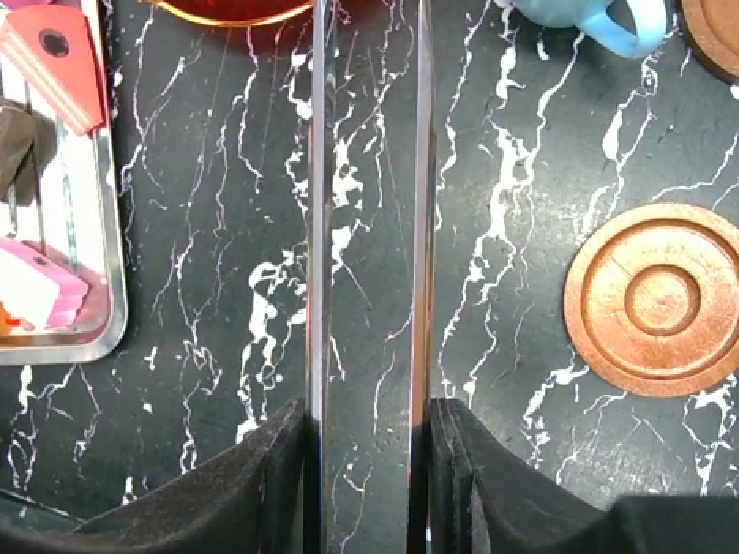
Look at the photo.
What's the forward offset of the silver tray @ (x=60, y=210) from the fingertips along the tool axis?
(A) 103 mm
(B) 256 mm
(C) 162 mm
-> B
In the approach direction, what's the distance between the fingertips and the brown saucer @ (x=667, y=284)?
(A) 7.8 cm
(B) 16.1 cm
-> B
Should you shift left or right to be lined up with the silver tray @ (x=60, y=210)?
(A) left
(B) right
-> A
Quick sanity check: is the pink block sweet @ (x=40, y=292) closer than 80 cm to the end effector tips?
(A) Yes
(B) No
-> A
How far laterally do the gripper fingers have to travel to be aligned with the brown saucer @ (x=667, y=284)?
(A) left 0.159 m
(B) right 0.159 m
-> B
